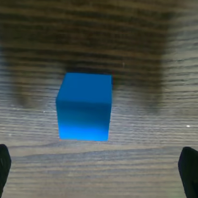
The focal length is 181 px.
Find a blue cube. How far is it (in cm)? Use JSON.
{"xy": [84, 107], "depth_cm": 8.2}
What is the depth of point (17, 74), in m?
0.10
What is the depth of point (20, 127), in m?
0.13
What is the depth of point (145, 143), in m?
0.13
